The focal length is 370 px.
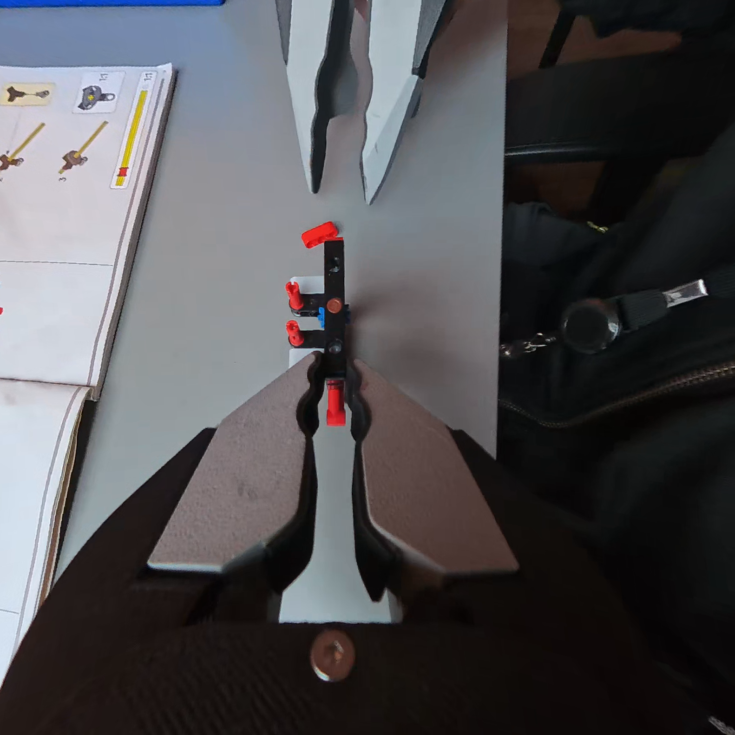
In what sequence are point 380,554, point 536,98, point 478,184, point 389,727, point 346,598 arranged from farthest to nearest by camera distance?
point 536,98
point 478,184
point 346,598
point 380,554
point 389,727

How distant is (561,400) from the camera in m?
0.242

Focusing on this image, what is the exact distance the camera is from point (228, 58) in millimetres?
310

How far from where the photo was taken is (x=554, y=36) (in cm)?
76.1

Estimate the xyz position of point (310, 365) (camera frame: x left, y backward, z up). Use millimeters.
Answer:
(20, -121, 0)

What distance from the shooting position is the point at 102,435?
0.213 m

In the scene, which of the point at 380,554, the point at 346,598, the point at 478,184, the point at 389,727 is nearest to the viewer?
the point at 389,727

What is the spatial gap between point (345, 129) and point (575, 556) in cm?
30.6

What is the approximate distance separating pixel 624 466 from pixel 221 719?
21.1 cm

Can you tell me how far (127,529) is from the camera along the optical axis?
0.211ft

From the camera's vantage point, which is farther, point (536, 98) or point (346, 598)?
point (536, 98)

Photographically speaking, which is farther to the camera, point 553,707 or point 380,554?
point 380,554

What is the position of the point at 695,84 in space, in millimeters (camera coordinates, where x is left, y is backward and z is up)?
(-257, -341, 221)

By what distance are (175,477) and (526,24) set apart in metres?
1.677

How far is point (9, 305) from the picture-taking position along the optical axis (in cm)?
23.3

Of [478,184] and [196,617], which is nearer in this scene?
[196,617]

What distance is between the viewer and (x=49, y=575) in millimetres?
186

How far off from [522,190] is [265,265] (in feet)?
3.449

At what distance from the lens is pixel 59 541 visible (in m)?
0.194

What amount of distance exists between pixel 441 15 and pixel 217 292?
0.182 meters

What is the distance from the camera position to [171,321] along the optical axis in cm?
23.8

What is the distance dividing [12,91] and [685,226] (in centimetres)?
47.5

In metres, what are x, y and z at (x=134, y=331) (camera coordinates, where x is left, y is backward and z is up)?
(0.154, -0.235, 0.023)
